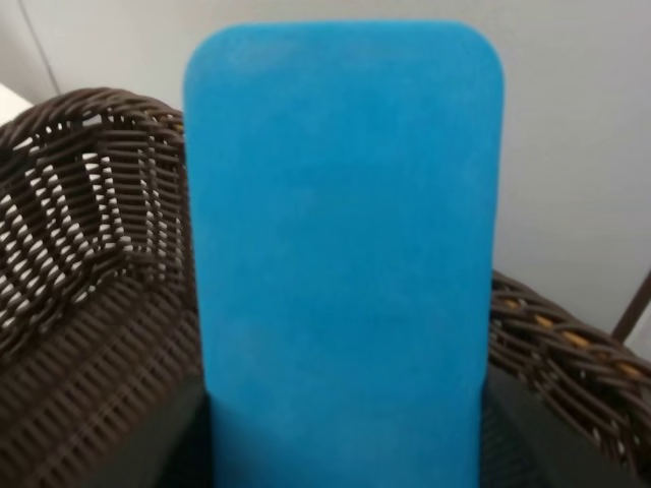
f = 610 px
Depth estimate for the spot at <187, 29>, please. In inches, please.
=> 14.5 inches.
Which is more close to camera, the spot at <579, 208> or the spot at <598, 362>?
=> The spot at <598, 362>.
how far between the spot at <579, 208> and the spot at <170, 334>
In inches, please.
=> 9.0 inches.
Along the viewing direction, how far away is the spot at <180, 304>? In inches, please.
=> 14.2 inches.
From where this photo was taken, how far away is the spot at <170, 334>? In inches, please.
=> 13.8 inches.
If I'm looking through this camera, how far away is the spot at <104, 146>? In inches, please.
=> 13.1 inches.
